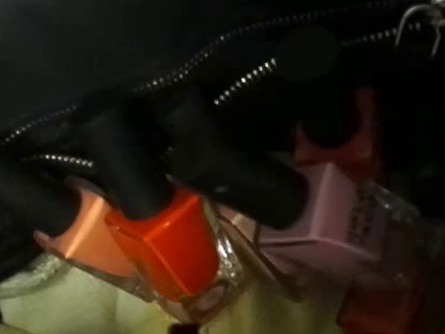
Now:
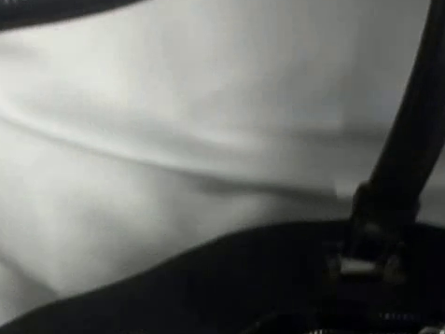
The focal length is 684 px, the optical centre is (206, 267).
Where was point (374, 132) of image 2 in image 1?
out of view
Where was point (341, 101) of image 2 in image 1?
out of view
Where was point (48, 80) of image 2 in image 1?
out of view
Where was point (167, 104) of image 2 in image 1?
out of view
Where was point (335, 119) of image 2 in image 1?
out of view
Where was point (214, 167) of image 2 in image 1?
out of view
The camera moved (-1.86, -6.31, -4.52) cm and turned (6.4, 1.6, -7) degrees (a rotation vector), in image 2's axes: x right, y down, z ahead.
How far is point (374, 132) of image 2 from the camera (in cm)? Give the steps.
Match in image 1: out of view, so can't triangulate
Depth by eye ~ 25.4 cm
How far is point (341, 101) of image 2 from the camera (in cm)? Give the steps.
Match in image 1: out of view, so can't triangulate
Depth by eye ~ 25.1 cm
